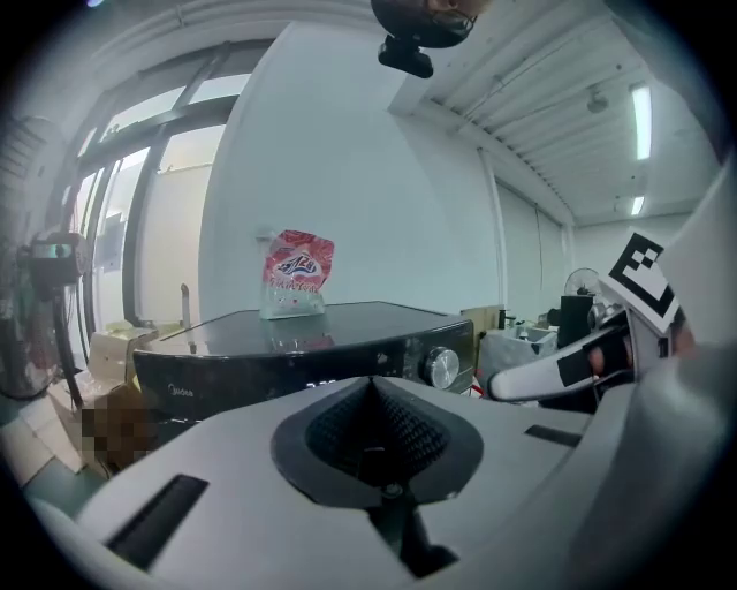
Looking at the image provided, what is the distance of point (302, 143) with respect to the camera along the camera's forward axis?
38.05 inches

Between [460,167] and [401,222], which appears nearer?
[401,222]

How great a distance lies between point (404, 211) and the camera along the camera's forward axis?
1.222 meters

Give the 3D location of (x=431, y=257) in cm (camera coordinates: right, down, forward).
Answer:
(48.0, -28.5, 129.5)

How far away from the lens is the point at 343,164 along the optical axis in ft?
3.501

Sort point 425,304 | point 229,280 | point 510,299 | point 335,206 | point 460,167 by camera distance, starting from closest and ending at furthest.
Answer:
point 229,280
point 335,206
point 425,304
point 460,167
point 510,299

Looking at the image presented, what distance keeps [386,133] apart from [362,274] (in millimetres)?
1309

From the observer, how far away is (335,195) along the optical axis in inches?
41.14

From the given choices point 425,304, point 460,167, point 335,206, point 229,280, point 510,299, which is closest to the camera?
point 229,280

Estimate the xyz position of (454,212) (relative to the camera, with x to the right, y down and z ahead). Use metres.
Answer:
(0.773, -0.745, 1.411)

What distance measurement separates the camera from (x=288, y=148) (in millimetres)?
935

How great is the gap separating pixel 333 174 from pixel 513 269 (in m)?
2.414

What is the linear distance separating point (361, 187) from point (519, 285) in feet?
8.056

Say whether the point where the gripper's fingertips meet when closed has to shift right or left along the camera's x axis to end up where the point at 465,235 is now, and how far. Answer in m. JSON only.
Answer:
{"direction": "right", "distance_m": 0.886}

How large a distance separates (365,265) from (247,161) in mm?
1082

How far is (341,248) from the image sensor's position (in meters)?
1.052

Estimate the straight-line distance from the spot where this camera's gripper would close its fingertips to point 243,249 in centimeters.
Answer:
108.4

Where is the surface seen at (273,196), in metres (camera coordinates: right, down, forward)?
(-0.593, -0.603, 0.910)

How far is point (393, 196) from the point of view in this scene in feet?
3.912

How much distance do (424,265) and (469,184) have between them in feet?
3.862

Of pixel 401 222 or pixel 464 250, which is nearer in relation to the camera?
pixel 401 222

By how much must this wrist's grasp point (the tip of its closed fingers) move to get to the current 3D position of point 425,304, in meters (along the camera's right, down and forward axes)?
(0.409, 0.027, 1.150)

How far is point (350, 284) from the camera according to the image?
106.7 centimetres

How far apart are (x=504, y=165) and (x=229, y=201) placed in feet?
10.013

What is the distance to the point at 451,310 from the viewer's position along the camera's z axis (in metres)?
1.356

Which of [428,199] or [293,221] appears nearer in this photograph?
[293,221]
